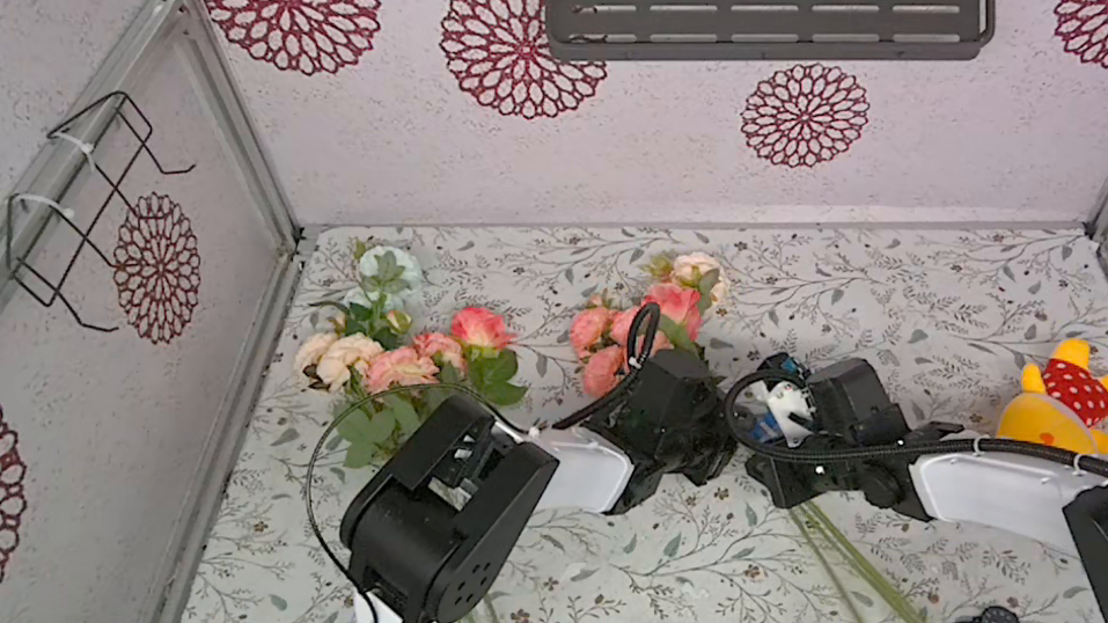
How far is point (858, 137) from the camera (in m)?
1.18
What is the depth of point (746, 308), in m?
1.15
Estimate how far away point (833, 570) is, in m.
0.90
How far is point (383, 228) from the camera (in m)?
1.25
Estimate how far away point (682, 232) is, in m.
1.24
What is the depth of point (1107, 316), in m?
1.14
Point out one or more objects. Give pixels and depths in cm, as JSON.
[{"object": "yellow plush toy", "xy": [1064, 403], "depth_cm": 97.1}]
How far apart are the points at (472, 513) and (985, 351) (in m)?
0.78
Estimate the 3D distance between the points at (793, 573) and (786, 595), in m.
0.02
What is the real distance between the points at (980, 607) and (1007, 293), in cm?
45.4
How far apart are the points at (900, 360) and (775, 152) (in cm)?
33.4
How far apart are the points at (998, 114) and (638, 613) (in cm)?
78.6
